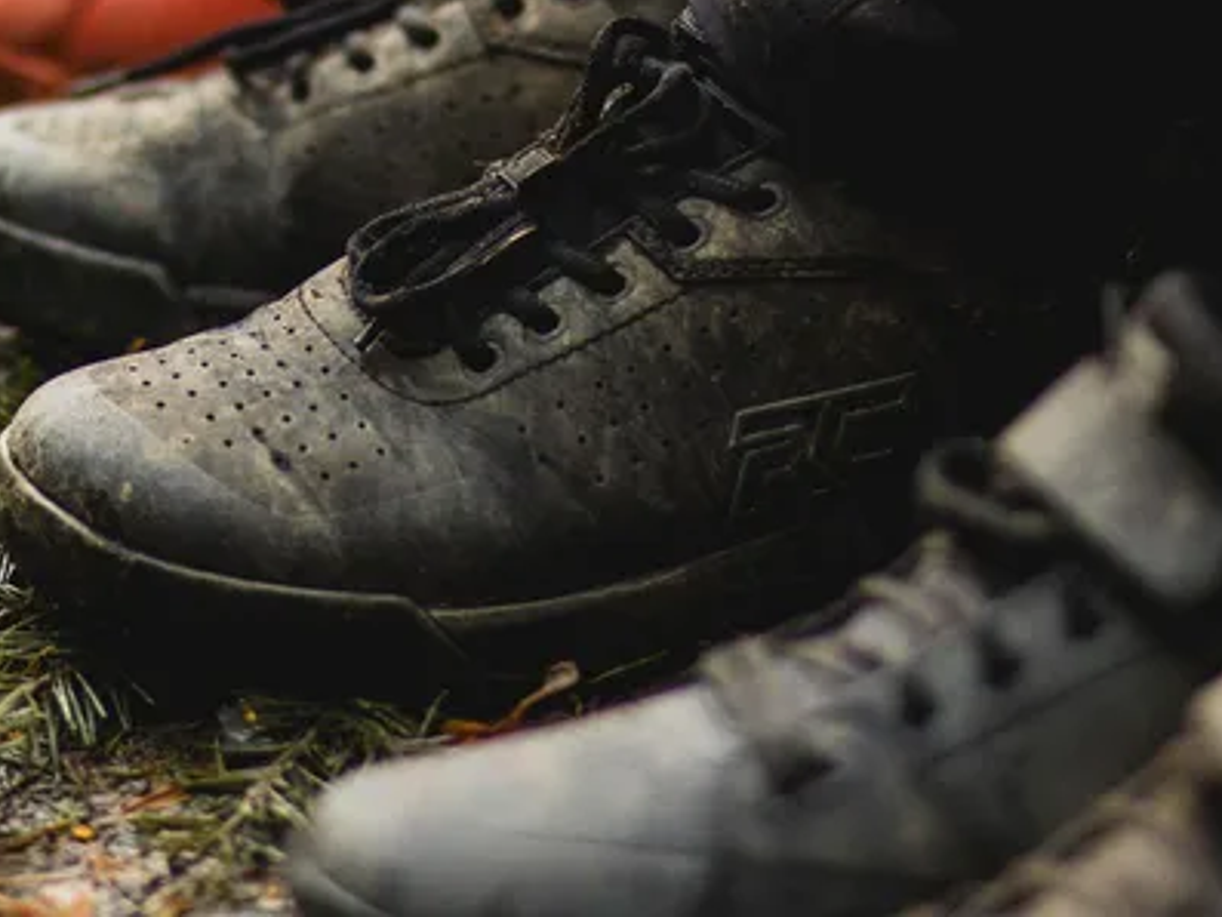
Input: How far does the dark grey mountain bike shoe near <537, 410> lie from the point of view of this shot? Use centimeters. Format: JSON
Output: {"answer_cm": 73.6}
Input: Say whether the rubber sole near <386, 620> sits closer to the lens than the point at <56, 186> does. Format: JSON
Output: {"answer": true}
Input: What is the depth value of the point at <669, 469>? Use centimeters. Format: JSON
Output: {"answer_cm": 73.7}
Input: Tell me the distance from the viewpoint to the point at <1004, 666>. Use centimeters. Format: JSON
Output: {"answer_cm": 63.0}
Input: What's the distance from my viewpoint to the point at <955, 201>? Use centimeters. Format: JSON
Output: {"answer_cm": 74.6}
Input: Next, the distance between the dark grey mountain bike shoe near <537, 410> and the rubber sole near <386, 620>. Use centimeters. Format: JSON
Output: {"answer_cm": 5.4}
